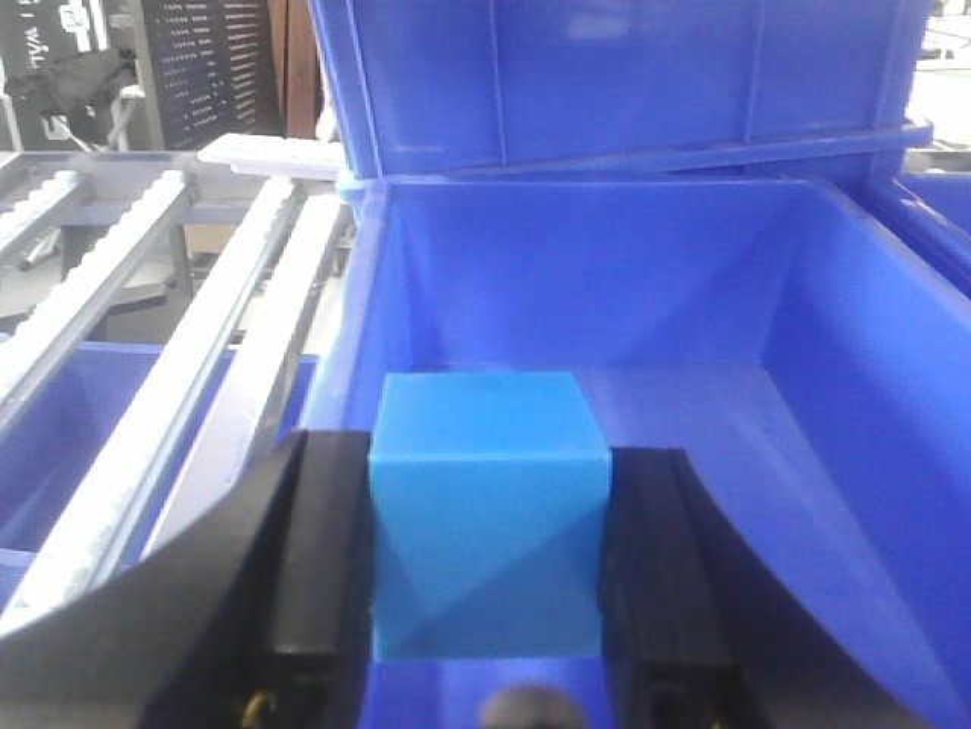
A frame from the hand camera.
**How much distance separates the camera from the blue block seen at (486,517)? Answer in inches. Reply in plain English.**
In camera coordinates, the blue block seen at (486,517) has a depth of 4.2 in.

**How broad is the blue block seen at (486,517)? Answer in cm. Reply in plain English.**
A gripper closing on the blue block seen at (486,517) needs an opening of about 3.2 cm.

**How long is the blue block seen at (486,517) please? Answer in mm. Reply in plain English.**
Physically, the blue block seen at (486,517) is about 46 mm in length.

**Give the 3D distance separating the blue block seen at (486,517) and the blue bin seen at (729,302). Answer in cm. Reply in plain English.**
The distance separating the blue block seen at (486,517) and the blue bin seen at (729,302) is roughly 55.6 cm.

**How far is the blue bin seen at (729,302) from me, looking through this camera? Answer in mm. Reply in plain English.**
The distance from the camera to the blue bin seen at (729,302) is 619 mm.

